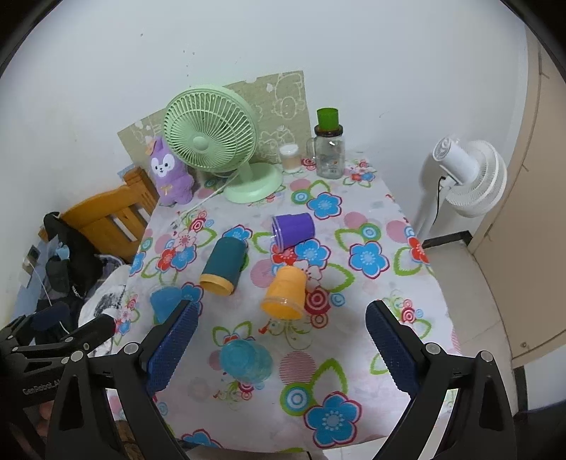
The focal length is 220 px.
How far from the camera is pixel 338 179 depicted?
56.3 cm

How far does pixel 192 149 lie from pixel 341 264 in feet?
1.25

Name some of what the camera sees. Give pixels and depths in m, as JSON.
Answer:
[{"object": "teal cup", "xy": [246, 361], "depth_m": 0.244}]

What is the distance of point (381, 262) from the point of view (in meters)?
0.39

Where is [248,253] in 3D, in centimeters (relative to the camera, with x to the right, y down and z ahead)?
(-7.0, 2.5, 46.0)

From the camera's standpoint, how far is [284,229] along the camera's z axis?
0.40 m

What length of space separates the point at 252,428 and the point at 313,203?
19.08 inches

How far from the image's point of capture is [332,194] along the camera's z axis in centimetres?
52.8

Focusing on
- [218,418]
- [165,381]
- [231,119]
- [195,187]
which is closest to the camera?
[165,381]

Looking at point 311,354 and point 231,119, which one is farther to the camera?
point 231,119

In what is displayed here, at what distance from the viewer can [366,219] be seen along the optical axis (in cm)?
45.8

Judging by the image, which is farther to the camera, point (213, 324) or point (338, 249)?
point (338, 249)

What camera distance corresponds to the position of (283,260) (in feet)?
1.41

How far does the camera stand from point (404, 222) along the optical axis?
435 millimetres

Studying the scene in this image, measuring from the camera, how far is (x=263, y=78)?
45.8cm

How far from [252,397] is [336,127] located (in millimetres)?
580

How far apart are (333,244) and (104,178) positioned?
83.8cm

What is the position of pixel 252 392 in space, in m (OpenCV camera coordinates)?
(-0.046, 0.239, 0.284)
